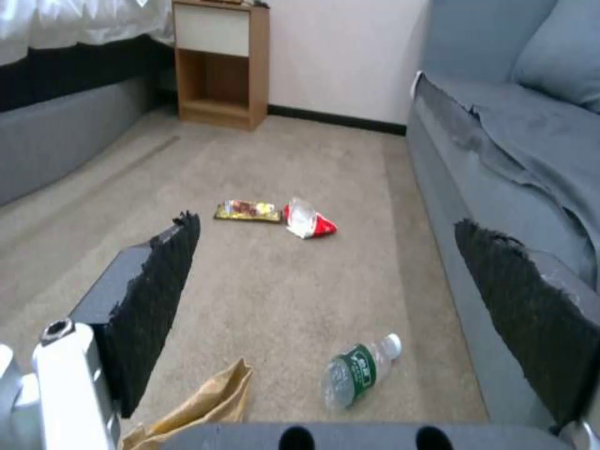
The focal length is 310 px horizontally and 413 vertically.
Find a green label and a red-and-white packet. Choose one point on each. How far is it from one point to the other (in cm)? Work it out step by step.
Green label: at (359, 358), depth ≈ 50.5 cm
Red-and-white packet: at (305, 222), depth ≈ 89.1 cm
Difference across the image ≈ 19.2 cm
Depth difference = 89.1 − 50.5 = 38.6 cm
Distance = √(difference across the image² + depth difference²) = √(19.2² + 38.6²) = 43.1 cm
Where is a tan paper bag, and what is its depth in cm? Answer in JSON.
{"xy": [219, 400], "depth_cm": 45.5}
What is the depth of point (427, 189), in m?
1.045
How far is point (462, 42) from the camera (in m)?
1.375
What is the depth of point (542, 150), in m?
0.479
